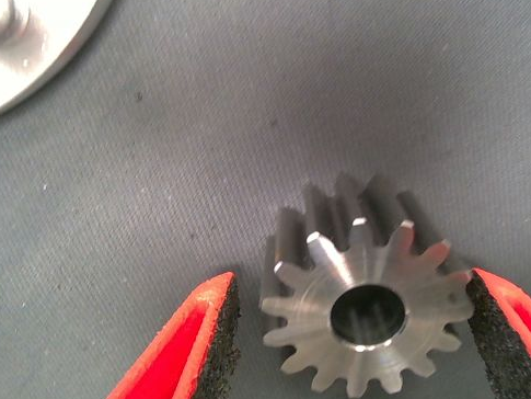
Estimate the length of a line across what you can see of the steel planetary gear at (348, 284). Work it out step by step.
Physical size ≈ 4.5 cm
Endpoints: (291, 209), (416, 373)
Apparent size = √((416 - 291)² + (373 - 209)²) = 206 px
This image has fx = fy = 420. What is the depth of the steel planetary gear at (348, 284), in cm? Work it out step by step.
Distance from the camera = focal length × physical size / apparent size = 420 × 4.5 / 206 = 9.2 cm
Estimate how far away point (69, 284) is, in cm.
10.2
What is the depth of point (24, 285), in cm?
10.1
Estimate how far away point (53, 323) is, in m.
0.106
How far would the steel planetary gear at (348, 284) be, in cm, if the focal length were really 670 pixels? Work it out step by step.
Distance from the camera = focal length × physical size / apparent size = 670 × 4.5 / 206 = 14.6 cm
